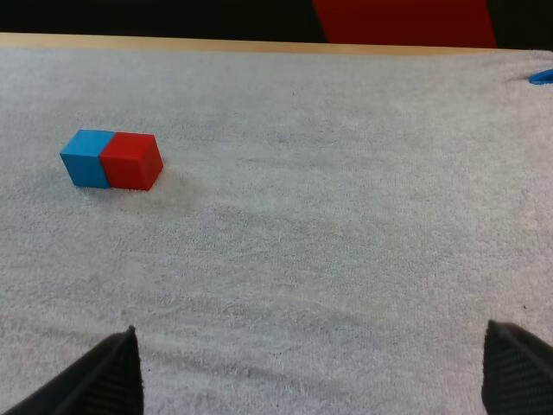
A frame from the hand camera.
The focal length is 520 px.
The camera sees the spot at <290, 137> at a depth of 54.1cm.
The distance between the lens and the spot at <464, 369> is 34.3cm.
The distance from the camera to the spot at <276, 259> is 42.2cm.
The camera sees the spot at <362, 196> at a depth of 46.8cm.
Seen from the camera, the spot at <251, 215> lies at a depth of 46.2cm.
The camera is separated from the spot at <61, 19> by 107.7cm.
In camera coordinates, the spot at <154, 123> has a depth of 58.2cm.
